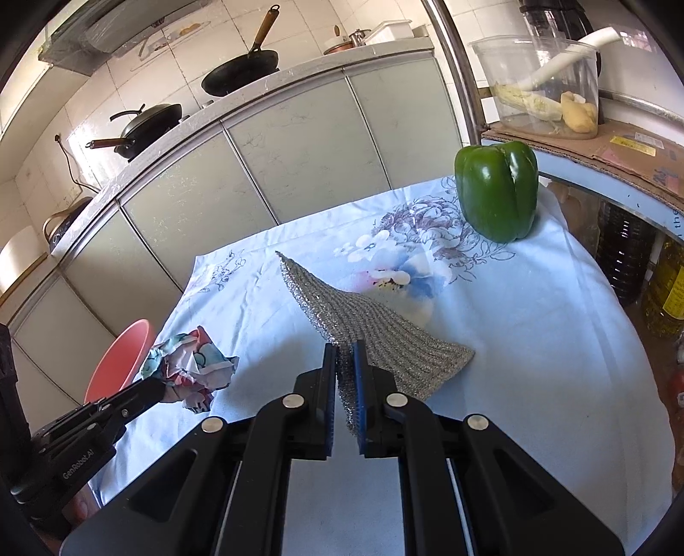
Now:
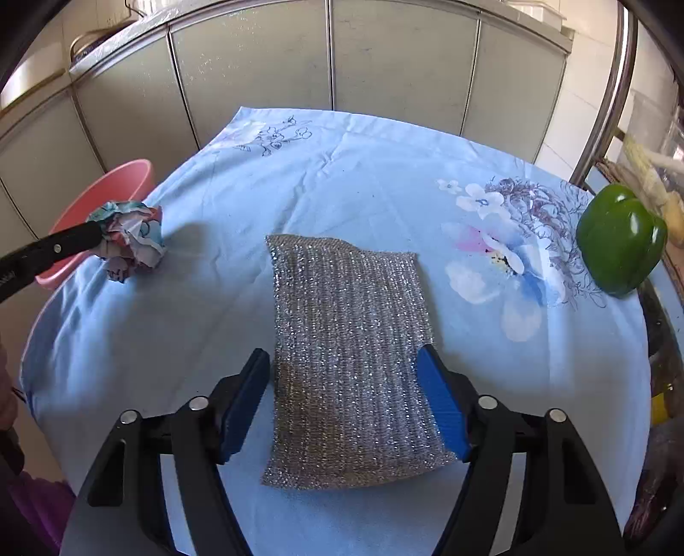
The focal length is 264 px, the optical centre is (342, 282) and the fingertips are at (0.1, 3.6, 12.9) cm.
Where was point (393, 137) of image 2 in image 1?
[299, 233]
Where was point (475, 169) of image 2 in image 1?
[360, 223]
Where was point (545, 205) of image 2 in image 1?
[426, 212]
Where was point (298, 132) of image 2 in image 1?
[237, 263]
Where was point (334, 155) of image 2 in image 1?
[262, 269]
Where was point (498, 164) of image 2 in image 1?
[380, 205]
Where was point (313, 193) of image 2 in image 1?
[253, 305]
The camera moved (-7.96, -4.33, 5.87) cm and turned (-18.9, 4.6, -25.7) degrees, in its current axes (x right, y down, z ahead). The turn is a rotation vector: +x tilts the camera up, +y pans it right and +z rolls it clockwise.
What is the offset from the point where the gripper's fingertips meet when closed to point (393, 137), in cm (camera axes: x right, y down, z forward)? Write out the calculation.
In image 1: (299, 233)
Lens distortion: too large to triangulate
Depth by eye ≈ 24.7 cm
Right of the camera ≈ 5.4 cm
Down from the camera ≈ -15.5 cm
From the fingertips = (right, down, depth) − fingertips = (5.4, -15.5, 24.7) − (0.1, 3.6, 12.9) = (5.3, -19.1, 11.8) cm
Between the fingers? no
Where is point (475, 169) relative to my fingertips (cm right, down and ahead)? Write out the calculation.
In image 1: (360, 223)
Lens distortion: too large to triangulate
Depth by eye ≈ 22.0 cm
Right of the camera ≈ 13.1 cm
Down from the camera ≈ -11.2 cm
From the fingertips = (right, down, depth) − fingertips = (13.1, -11.2, 22.0) − (0.1, 3.6, 12.9) = (13.0, -14.8, 9.1) cm
Between the fingers? no
